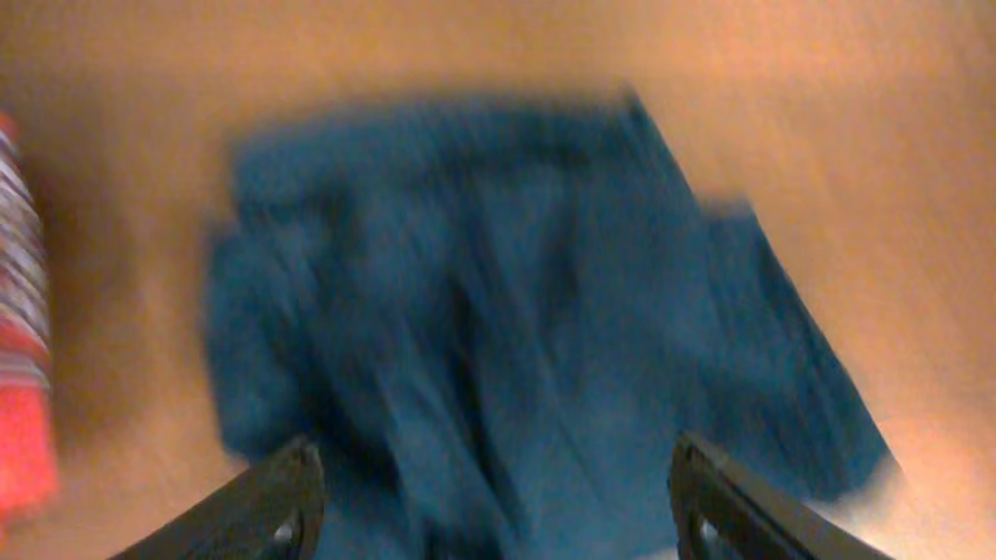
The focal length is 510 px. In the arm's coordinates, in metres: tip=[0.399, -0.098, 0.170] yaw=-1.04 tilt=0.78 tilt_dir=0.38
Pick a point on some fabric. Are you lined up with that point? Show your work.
Fabric: at (492, 311)
Where the gripper would land if lowered straight down: (444, 450)
Error right in the picture ≈ 0.024 m
Error up in the picture ≈ 0.077 m
Picture right, in the arm's axes = (cos(yaw), sin(yaw)) = (cos(-1.04), sin(-1.04)) = (0.506, -0.862)
Picture up, in the arm's axes = (-sin(yaw), cos(yaw)) = (0.862, 0.506)
Move = error right × picture right + error up × picture up = 0.024 × (0.506, -0.862) + 0.077 × (0.862, 0.506) = (0.079, 0.018) m
Goal = tip + move = (0.399, -0.098) + (0.079, 0.018) = (0.478, -0.080) m
Distance to move = √(0.079² + 0.018²) = 0.081 m
Lined up (within 0.02 m)? 0.081 ≥ 0.02, so no
